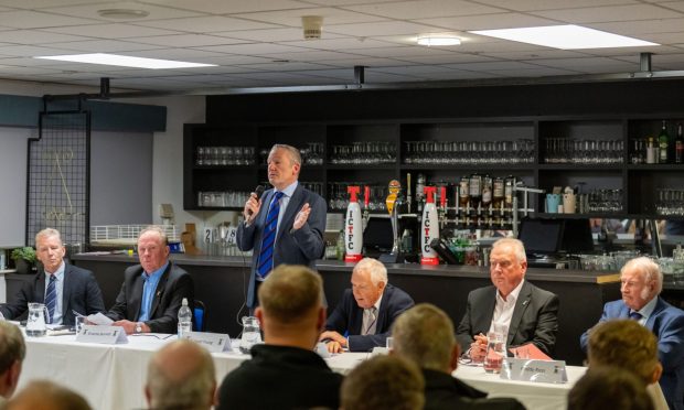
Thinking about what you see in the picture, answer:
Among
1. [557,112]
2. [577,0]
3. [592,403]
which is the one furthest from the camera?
[557,112]

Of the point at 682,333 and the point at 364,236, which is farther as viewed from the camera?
the point at 364,236

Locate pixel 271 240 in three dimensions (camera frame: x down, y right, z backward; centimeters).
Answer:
(21, -41, -686)

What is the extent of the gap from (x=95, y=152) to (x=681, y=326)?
7.19 meters

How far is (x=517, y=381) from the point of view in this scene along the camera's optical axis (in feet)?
16.1

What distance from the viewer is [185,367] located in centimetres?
295

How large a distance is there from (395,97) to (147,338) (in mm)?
5769

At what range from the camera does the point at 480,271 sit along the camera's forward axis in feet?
24.5

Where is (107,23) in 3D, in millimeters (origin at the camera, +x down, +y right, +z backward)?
(-1039, -1343, -6762)

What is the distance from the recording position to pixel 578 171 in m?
10.7

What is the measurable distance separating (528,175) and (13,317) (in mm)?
5194

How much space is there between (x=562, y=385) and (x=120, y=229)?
24.4 ft

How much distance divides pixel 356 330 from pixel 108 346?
4.53 ft

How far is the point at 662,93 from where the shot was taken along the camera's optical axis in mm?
10227

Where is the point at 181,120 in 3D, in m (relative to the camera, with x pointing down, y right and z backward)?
(-0.90, -1.71, -12.54)

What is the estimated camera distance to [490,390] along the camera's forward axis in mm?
4930

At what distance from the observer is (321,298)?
3668mm

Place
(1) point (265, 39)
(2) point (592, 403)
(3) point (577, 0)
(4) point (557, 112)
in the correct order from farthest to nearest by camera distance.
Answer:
(4) point (557, 112), (1) point (265, 39), (3) point (577, 0), (2) point (592, 403)

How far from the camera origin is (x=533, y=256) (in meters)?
9.66

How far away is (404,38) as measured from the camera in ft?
24.3

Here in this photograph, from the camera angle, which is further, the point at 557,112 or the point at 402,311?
the point at 557,112

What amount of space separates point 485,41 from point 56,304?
3.21 metres
